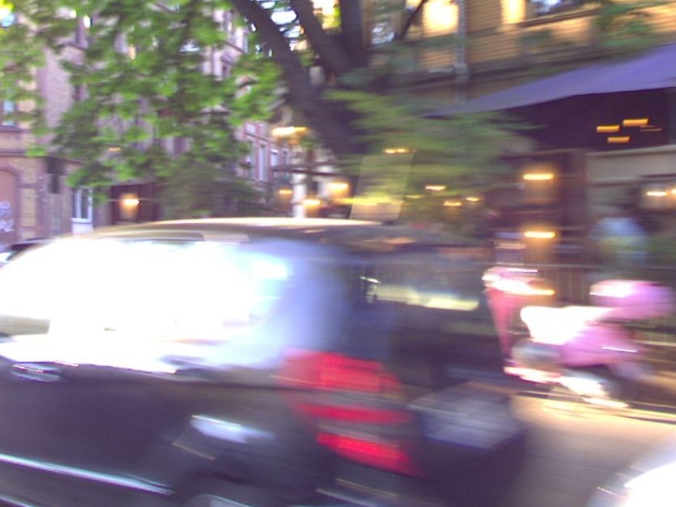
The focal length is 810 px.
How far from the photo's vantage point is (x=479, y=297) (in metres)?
3.69

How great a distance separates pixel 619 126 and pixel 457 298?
995 cm

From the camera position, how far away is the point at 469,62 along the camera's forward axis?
15.9 m

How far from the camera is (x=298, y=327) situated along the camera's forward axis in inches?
183

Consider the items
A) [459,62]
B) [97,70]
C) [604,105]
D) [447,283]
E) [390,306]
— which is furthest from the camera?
[459,62]

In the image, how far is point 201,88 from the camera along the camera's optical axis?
1502cm

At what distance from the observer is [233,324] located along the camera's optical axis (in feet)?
16.3

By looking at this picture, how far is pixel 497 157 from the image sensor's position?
26.8 feet

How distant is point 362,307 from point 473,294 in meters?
1.21

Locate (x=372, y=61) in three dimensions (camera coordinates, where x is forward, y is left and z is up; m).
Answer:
(11.54, -0.47, 2.65)

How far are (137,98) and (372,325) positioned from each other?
12680mm

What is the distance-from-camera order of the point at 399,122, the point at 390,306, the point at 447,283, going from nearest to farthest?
the point at 447,283 < the point at 390,306 < the point at 399,122

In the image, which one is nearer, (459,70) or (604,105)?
(604,105)

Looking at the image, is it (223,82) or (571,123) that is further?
(223,82)

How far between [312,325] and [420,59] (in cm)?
685

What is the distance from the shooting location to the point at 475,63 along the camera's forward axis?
51.9 ft

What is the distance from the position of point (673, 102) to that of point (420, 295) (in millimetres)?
9740

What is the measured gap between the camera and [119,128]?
14592mm

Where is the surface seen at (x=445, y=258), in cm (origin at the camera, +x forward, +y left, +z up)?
(330, -43, -2)

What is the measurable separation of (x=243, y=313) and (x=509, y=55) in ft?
38.8

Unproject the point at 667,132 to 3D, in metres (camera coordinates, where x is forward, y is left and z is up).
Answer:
(12.22, -4.77, 1.72)

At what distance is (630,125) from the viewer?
40.1 feet

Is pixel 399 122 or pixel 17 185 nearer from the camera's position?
pixel 399 122
